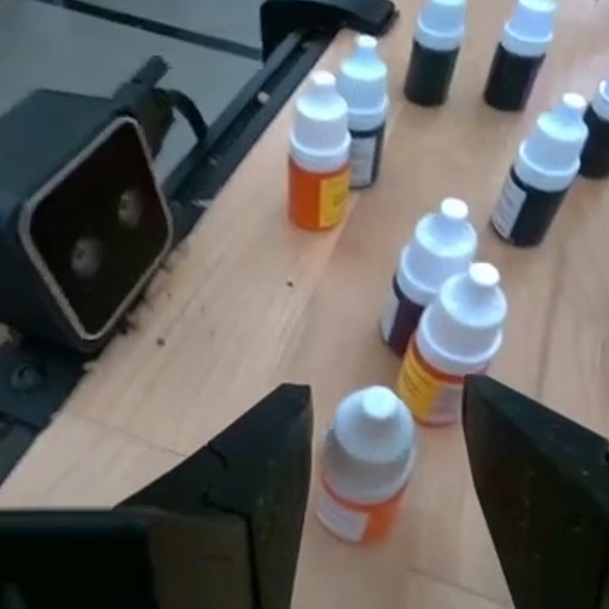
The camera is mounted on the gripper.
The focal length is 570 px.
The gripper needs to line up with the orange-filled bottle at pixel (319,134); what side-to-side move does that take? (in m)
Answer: About 0.015m to the left.
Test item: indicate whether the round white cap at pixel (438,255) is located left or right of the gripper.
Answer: Right, that's it.
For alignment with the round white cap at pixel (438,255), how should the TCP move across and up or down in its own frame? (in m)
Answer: Shift 0.012m to the right and 0.021m up.
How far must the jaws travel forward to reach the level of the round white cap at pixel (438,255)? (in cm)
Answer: 2.2cm ahead.
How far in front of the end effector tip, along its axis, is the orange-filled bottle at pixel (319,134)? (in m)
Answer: I'd say 0.065m.
